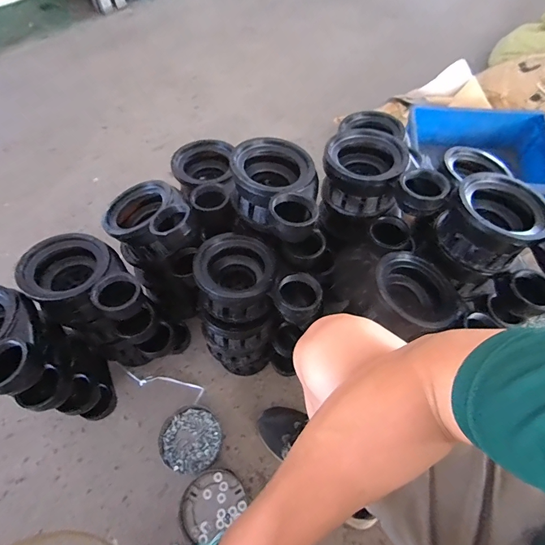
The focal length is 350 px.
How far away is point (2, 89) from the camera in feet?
4.747

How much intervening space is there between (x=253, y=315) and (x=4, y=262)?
84.8cm

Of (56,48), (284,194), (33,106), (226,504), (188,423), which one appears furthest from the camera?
(56,48)

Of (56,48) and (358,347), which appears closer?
(358,347)

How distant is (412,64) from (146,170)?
1.319 m

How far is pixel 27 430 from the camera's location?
783mm

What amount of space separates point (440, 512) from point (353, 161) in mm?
558

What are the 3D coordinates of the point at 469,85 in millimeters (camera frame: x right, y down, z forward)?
(636, -603, 1133)

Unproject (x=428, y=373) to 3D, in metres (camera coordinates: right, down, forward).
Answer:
(0.126, 0.081, 0.283)

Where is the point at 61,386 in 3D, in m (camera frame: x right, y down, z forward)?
(-0.335, 0.182, 0.557)

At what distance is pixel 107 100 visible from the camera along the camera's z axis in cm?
142.8

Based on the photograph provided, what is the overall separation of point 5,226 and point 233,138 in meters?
0.811

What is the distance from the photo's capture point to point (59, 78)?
1.490 meters

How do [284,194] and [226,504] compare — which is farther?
[226,504]

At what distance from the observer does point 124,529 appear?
0.694 m

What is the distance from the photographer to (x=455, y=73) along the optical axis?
112.3 centimetres

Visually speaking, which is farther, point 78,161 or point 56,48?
point 56,48

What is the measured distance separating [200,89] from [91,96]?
45.1 centimetres

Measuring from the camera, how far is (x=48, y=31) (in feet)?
5.575

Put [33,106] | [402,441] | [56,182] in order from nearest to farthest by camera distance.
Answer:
[402,441] → [56,182] → [33,106]

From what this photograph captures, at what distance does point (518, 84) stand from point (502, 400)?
1.323 m

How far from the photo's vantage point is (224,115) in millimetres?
1367

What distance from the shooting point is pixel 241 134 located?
1.335 meters
